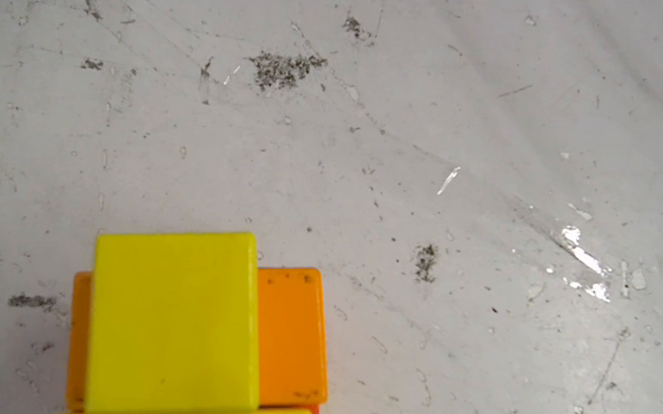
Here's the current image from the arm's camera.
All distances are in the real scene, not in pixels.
The spot at (299, 127) and the spot at (396, 392) are 9.1 centimetres apart.
Measured from the camera, the spot at (388, 77) sits behind the spot at (396, 392) by 3.3 centimetres.
Measured in 3D, the distance from the spot at (504, 25) to the spot at (647, 71) is 5.6 centimetres.
